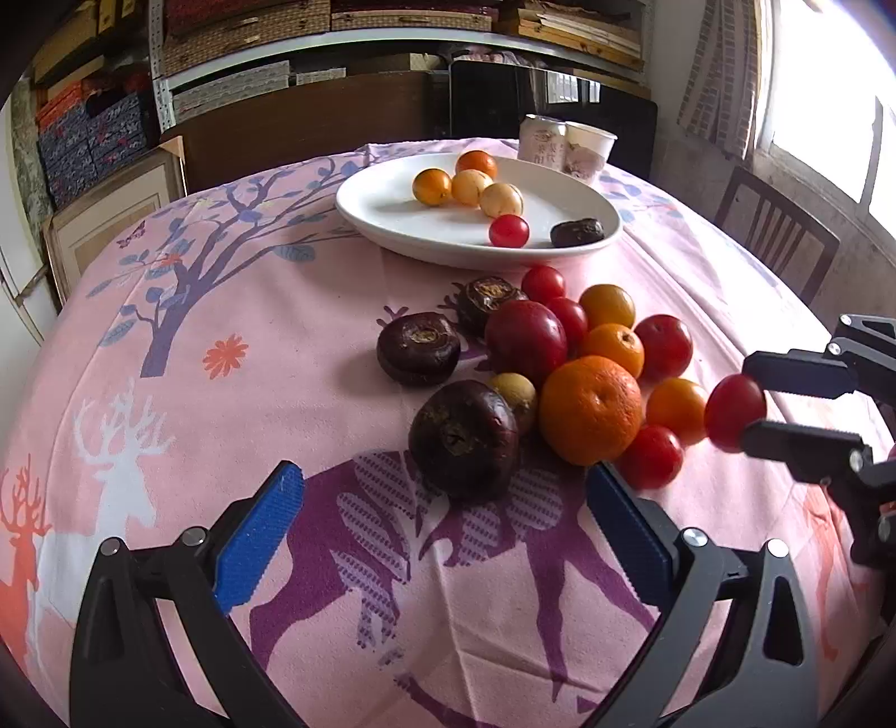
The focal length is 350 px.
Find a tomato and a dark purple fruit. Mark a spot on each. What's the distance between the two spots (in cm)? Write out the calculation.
Tomato: at (735, 402), depth ~ 9.2 cm
Dark purple fruit: at (465, 438), depth ~ 12.3 cm
Gap in the image plane ~ 10.0 cm
Depth gap = 12.3 - 9.2 = 3.1 cm
Distance = sqrt(gap in the image plane**2 + depth gap**2) = sqrt(10.0**2 + 3.1**2) = 10.5 cm
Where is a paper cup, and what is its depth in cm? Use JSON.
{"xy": [589, 145], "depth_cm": 35.3}
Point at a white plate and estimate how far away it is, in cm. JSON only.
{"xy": [374, 198], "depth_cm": 30.0}
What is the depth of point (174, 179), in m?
0.676
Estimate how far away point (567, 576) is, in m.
0.112
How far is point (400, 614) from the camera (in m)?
0.103
